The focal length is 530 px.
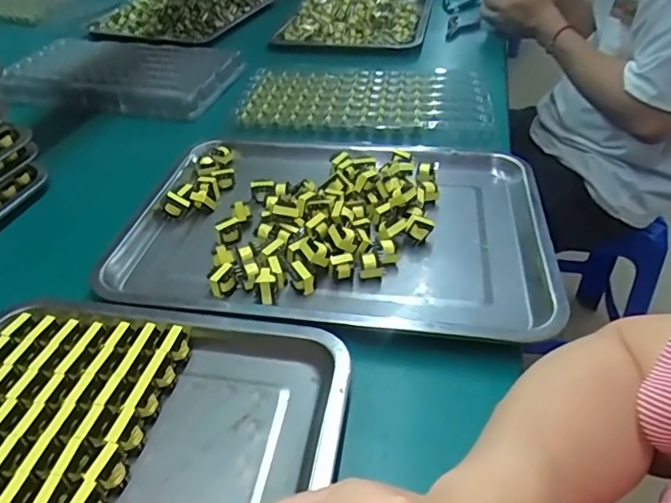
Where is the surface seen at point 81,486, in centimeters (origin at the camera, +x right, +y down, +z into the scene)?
(-14.6, 13.5, 29.4)

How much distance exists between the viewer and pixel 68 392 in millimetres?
353

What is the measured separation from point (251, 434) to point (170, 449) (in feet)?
0.178

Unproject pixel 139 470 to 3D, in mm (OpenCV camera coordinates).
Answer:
(-124, 139, 326)

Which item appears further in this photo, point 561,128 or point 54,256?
point 561,128

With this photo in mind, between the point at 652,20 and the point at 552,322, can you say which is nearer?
the point at 552,322

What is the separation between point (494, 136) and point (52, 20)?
38.46 inches

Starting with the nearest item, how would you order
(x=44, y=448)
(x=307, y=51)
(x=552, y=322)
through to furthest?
(x=44, y=448) → (x=552, y=322) → (x=307, y=51)

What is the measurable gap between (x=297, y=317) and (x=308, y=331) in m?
0.015

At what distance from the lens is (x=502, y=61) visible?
1.014 m

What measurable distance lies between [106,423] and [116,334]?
2.96 inches

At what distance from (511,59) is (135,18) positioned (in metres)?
0.721

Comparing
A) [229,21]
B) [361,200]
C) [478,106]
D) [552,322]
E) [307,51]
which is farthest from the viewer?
[229,21]

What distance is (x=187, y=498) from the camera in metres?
0.313

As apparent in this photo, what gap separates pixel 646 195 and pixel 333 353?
0.803 metres

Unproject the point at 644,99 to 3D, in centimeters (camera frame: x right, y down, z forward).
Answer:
(45.6, -22.6, 80.9)

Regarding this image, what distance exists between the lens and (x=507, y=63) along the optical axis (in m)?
1.024

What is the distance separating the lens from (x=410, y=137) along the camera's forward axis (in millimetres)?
664

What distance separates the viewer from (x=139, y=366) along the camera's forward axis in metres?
0.367

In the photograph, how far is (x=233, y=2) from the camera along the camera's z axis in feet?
3.628

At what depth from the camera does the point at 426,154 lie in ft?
1.979

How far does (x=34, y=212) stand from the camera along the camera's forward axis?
0.745m
